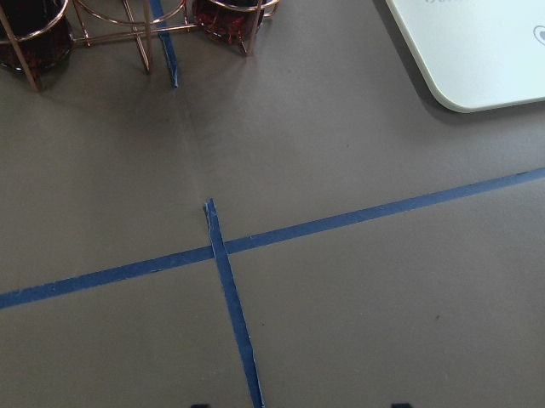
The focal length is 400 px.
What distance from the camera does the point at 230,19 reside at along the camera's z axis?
33.4 cm

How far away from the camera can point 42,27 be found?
0.268m

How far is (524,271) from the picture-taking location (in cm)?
34.5

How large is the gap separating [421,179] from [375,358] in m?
0.162

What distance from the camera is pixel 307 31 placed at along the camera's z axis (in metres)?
0.394

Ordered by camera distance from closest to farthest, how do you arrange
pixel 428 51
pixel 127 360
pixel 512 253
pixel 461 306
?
1. pixel 127 360
2. pixel 461 306
3. pixel 512 253
4. pixel 428 51

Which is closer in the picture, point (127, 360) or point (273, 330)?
point (127, 360)

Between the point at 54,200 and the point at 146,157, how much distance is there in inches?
2.84

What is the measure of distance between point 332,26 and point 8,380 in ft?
1.313

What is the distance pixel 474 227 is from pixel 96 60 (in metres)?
0.357

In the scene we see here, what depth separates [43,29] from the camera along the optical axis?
0.266 m

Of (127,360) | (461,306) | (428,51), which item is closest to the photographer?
(127,360)

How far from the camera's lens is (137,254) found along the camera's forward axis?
283 mm

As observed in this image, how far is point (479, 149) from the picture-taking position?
38.5cm

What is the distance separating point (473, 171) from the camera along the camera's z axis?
37.3 centimetres

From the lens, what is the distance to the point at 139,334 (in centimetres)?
26.5

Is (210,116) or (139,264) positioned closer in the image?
(139,264)

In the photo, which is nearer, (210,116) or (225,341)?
(225,341)

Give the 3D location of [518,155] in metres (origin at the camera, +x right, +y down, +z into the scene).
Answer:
(0.244, -0.050, 0.392)

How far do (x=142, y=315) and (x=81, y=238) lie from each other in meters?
0.071

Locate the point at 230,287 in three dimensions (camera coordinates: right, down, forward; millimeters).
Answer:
(-31, 59, 288)

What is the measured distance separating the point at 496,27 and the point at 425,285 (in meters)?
0.331

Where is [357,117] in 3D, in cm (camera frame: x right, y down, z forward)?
(7.8, -8.2, 36.7)
